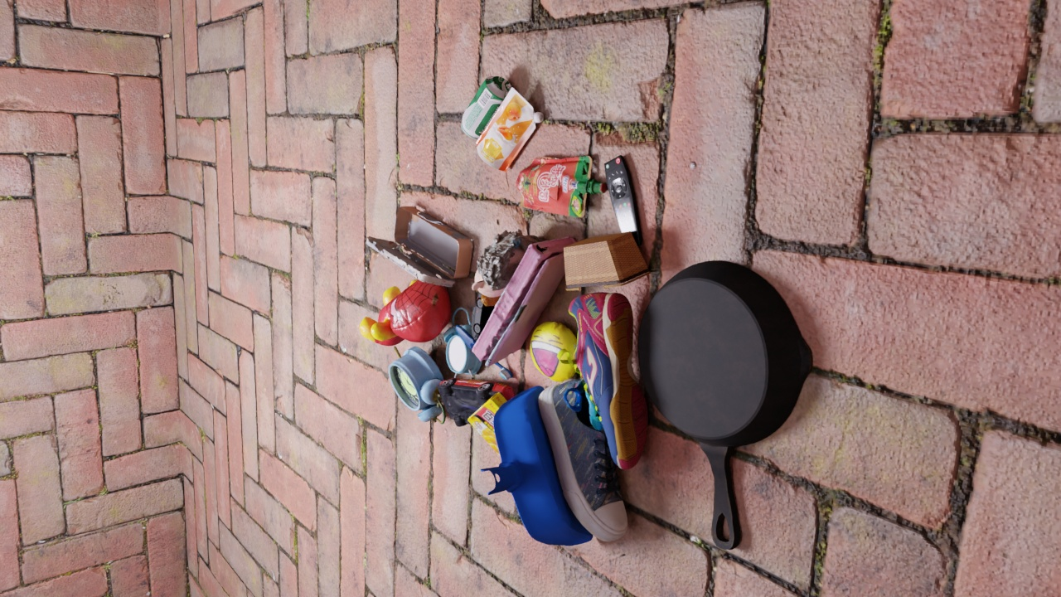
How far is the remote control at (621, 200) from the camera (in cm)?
102.1
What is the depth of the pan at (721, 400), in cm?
92.4
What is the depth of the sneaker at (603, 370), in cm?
102.5
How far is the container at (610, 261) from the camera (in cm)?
102.0
